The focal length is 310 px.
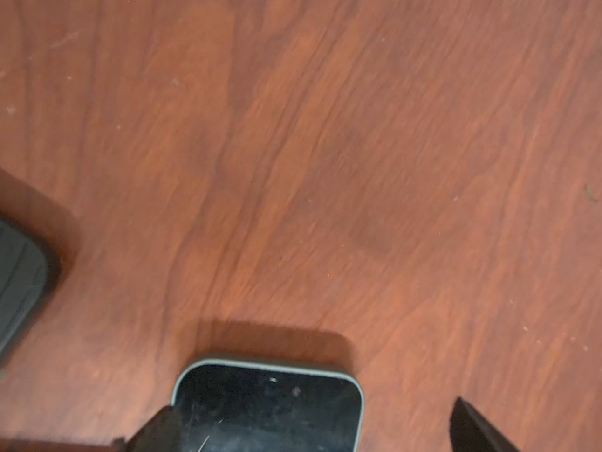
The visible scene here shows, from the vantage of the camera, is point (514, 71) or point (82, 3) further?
point (514, 71)

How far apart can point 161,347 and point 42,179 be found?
0.228ft

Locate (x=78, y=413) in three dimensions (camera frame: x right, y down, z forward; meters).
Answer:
(-0.080, 0.064, 0.116)

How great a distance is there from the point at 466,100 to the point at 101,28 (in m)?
0.156

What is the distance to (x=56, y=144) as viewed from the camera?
11.5cm

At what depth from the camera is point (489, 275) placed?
0.496 ft

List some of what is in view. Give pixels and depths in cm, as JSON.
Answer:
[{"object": "pale-edged phone", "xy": [268, 431], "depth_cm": 12.2}]

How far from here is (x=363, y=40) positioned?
0.140 meters

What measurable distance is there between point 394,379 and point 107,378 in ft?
0.382

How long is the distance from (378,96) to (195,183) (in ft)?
0.285

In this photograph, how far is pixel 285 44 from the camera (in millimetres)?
133

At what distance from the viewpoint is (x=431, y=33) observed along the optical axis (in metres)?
0.146

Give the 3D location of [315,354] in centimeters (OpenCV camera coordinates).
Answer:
(0.6, 5.2, 13.3)

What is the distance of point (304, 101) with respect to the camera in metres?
0.134

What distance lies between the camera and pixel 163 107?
122 mm

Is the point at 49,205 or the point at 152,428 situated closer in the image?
the point at 152,428

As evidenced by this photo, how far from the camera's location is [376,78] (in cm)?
14.0

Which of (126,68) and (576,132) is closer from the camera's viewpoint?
(126,68)
